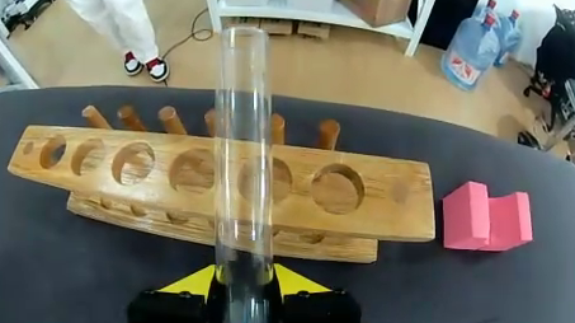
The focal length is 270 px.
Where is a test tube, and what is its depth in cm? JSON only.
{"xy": [245, 93], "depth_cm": 10.1}
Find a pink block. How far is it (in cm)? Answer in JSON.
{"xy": [465, 205], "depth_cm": 14.5}
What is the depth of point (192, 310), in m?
0.07
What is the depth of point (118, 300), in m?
0.17
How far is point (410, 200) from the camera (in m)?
0.10
